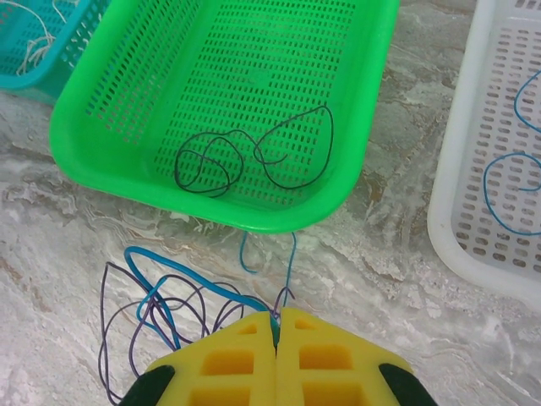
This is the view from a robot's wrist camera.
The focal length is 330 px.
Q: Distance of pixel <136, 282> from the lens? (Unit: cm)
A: around 32.7 cm
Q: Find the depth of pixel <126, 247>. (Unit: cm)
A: around 34.0 cm
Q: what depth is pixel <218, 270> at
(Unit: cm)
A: around 31.9 cm
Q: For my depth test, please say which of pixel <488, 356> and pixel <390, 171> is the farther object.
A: pixel <390, 171>
